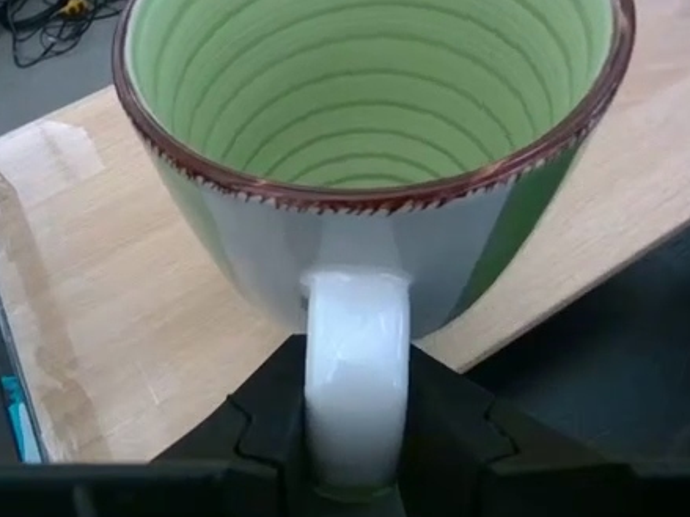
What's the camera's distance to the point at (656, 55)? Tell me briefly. The depth is 23.2 centimetres.
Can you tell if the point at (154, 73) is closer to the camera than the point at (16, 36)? Yes
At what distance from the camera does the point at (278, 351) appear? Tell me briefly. Around 9.4 centimetres.
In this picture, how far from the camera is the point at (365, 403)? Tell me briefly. About 7.6 centimetres.
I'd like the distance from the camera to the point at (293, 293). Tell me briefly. 9.2 centimetres from the camera.
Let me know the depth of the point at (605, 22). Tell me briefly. Somewhere near 8.3 centimetres.
